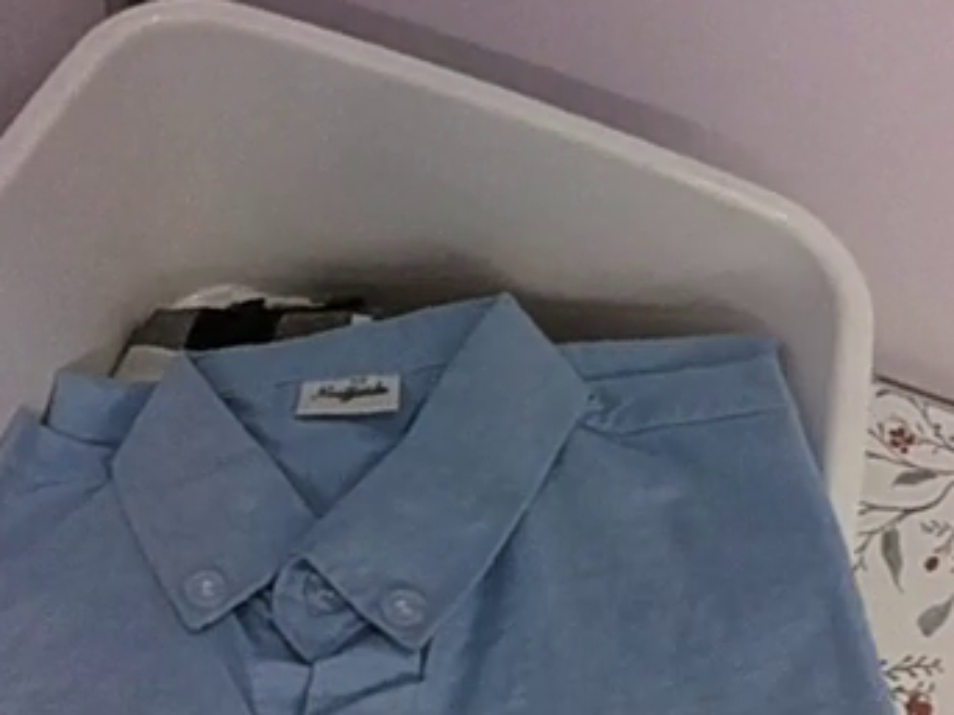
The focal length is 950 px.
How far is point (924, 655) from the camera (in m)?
0.434
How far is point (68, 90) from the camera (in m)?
0.258
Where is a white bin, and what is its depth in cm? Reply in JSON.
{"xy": [209, 140], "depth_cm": 32.0}
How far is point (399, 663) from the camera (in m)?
0.232
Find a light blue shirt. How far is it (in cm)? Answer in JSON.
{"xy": [493, 655], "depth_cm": 23.9}
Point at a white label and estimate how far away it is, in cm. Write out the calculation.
Pixel: (365, 396)
Opposite edges: (298, 396), (399, 396)
Size in pixels = 399 - 298 = 101 px
Real size ≈ 3.3 cm
Distance = focal length · real size / size in pixels = 950 · 3.3 / 101 = 31.0 cm
